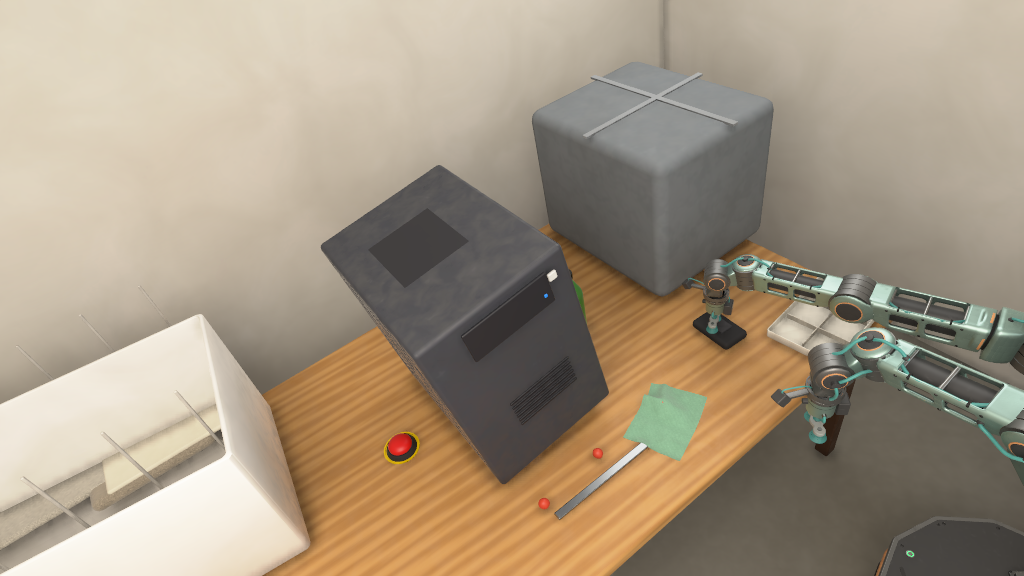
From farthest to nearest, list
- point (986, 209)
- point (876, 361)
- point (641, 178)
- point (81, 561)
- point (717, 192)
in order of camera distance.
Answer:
point (986, 209), point (717, 192), point (641, 178), point (81, 561), point (876, 361)

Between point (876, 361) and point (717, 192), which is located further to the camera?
point (717, 192)

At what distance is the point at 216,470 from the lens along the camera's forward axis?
1236mm

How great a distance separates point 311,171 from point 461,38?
733mm

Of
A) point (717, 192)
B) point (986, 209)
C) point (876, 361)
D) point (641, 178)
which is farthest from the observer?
point (986, 209)

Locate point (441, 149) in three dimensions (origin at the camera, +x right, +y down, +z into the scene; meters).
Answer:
(-0.279, -0.549, 2.366)

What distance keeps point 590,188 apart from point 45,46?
1.53 meters

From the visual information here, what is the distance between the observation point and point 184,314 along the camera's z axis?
6.787 ft

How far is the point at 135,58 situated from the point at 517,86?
4.385ft

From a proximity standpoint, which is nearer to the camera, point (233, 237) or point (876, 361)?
point (876, 361)

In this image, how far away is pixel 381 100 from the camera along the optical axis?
6.975 feet

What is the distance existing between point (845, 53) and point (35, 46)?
2.50 metres

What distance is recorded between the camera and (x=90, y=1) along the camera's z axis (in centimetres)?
154.1

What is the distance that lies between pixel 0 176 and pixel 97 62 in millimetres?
400

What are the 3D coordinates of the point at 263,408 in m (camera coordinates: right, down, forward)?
(-0.739, 0.358, 1.775)

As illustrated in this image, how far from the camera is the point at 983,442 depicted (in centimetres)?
213.2

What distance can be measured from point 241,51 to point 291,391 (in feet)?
3.47

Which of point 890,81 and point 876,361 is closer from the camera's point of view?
point 876,361

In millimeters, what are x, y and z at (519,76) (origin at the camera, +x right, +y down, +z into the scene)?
(30, -858, 2422)

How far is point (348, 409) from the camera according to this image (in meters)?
1.83

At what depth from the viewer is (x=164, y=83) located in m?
1.72

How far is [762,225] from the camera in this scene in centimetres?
288.8

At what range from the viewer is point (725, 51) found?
8.372ft
